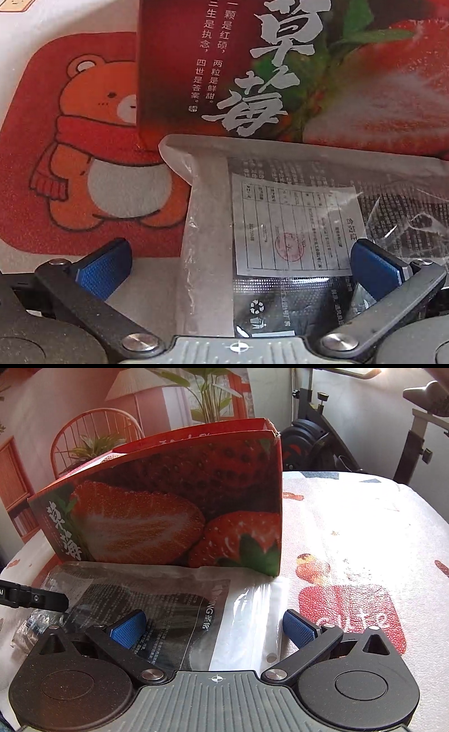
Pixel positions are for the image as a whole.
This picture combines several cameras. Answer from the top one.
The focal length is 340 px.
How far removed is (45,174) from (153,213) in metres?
0.067

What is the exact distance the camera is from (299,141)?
19.2 cm

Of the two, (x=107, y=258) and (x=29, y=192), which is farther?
(x=29, y=192)

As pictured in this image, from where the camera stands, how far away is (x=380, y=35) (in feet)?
0.421

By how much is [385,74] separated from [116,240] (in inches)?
5.82

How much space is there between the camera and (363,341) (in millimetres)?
61

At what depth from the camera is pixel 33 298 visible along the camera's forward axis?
0.088 metres

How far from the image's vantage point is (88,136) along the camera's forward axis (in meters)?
0.193

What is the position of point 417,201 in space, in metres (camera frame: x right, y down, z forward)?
(0.124, 0.014, 0.194)

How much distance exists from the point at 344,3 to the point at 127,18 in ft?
0.684

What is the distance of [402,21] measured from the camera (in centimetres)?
12.1

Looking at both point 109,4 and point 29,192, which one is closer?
point 29,192

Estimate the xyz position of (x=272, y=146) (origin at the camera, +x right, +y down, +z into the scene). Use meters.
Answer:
(0.026, -0.020, 0.188)

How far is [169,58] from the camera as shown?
136mm

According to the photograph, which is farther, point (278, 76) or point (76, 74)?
point (76, 74)

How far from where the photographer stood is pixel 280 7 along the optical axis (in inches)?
4.63

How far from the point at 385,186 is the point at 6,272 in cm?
22.1
